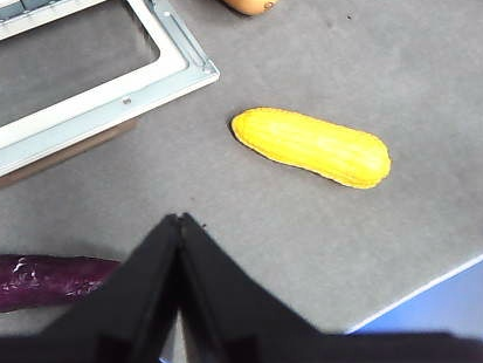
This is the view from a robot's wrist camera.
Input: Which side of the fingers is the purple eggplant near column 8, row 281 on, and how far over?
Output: 12 centimeters left.
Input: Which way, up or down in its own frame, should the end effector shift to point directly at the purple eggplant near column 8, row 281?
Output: Down.
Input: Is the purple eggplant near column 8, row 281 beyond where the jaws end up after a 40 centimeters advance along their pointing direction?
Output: No.
